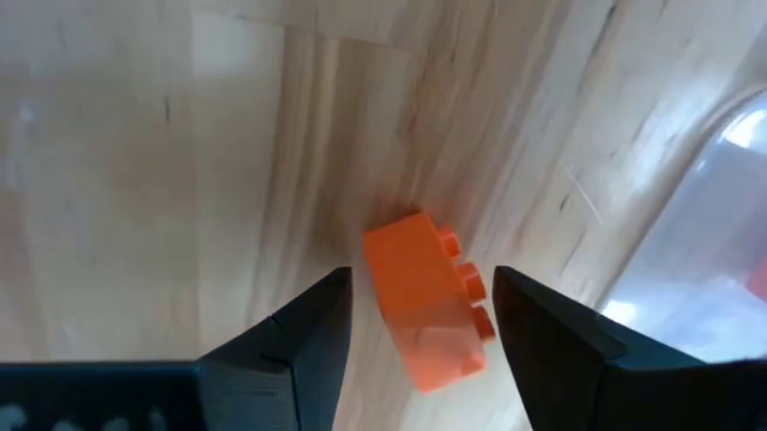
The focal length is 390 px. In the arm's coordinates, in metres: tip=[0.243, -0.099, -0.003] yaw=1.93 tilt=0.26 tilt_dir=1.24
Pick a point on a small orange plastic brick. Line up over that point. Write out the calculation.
Small orange plastic brick: pixel (426, 310)
Spot straight below the gripper: (428, 282)
Error right in the picture: about -0.006 m
Error up in the picture: about 0.007 m (as if seen from straight overhead; perspective puts the point's pixel below the landing spot)
Picture right, in the arm's axes = (cos(yaw), sin(yaw)) = (cos(1.93), sin(1.93)) = (-0.352, 0.936)
Picture up, in the arm's axes = (-sin(yaw), cos(yaw)) = (-0.936, -0.352)
Move = error right * picture right + error up * picture up = -0.006 * (-0.352, 0.936) + 0.007 * (-0.936, -0.352) = (-0.004, -0.008) m
Target = tip + move = (0.243, -0.099) + (-0.004, -0.008) = (0.239, -0.107) m
Distance to move = sqrt((-0.004)^2 + (-0.008)^2) = 0.009 m
Lined up before the move (within 0.02 m)? 0.009 < 0.02, so yes
